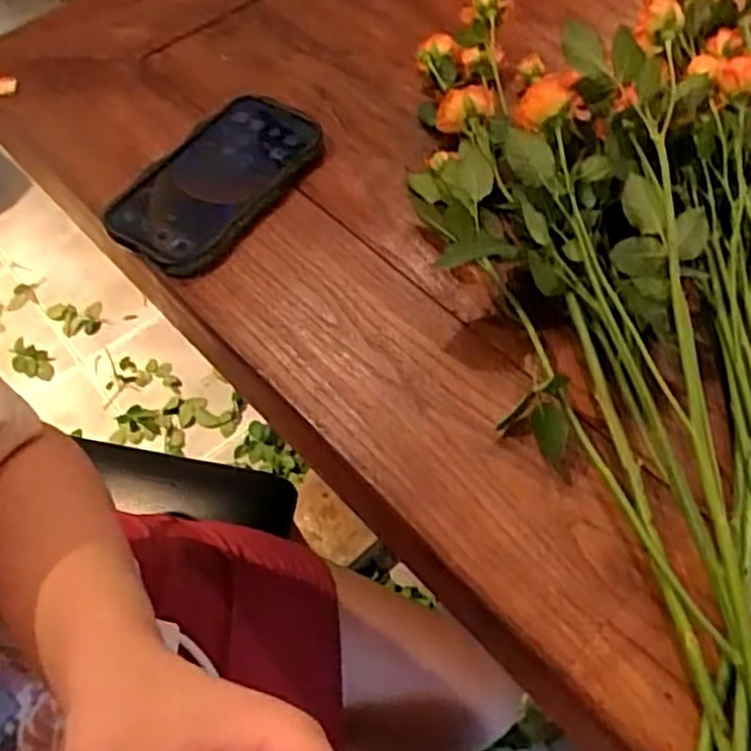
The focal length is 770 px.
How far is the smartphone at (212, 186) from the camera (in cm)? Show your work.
Edges: (139, 255), (297, 109)
Real size parallel to the image plane ≈ 13.9 cm
Size in the image = √((297 - 139)² + (255 - 109)²) = 215 px
Distance from the camera = focal length × real size / size in the image = 770 × 13.9 / 215 = 49.8 cm
